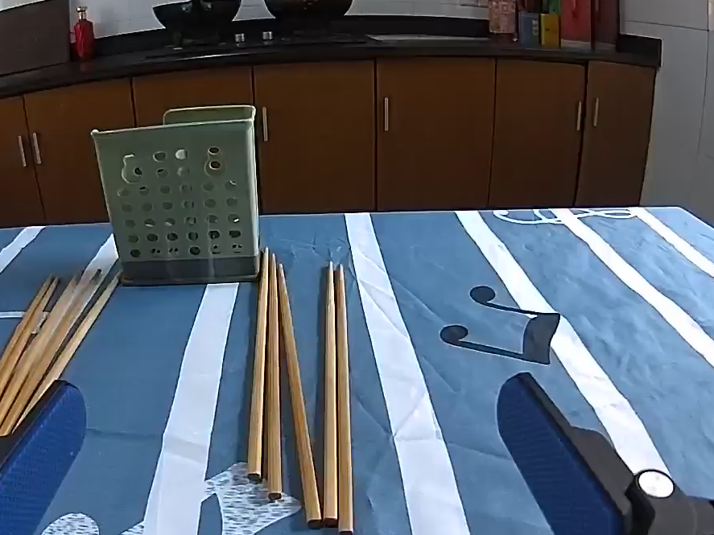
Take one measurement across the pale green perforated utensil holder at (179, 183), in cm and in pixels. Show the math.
Actual size ≈ 13.1 cm
Edge pixels: (105, 198), (256, 192)
Size in the image = √((256 − 105)² + (198 − 192)²) = 151 px
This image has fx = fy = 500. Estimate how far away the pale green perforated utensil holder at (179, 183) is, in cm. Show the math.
Distance from the camera = focal length × actual size ÷ size in the image = 500 × 13.1 ÷ 151 = 43.4 cm
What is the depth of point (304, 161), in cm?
160.1
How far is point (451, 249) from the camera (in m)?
0.489
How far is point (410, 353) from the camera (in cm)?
33.8
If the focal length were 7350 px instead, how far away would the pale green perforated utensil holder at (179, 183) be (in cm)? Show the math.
Distance from the camera = focal length × actual size ÷ size in the image = 7350 × 13.1 ÷ 151 = 637.6 cm
